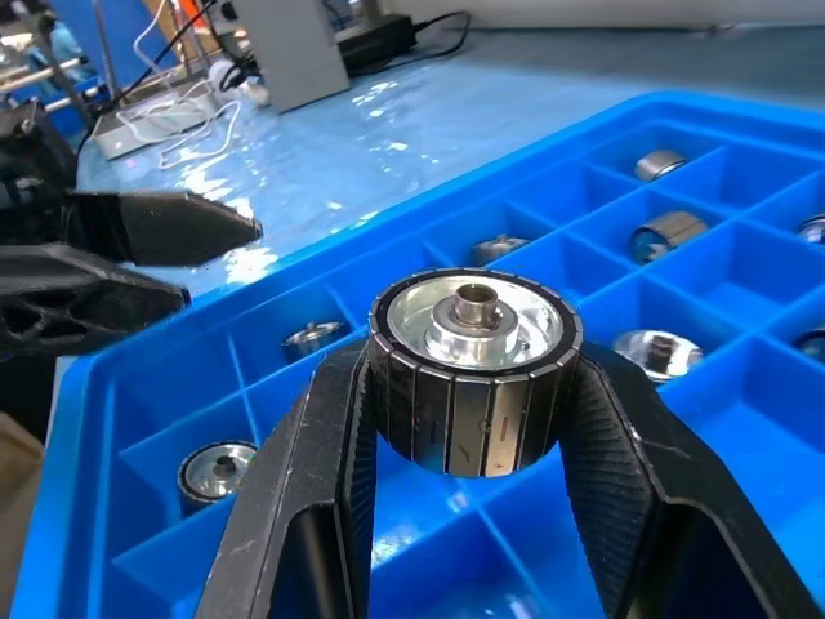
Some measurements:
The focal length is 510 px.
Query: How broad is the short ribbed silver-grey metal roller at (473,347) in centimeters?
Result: 3.2 centimetres
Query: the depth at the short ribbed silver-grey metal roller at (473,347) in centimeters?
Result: 7.9 centimetres
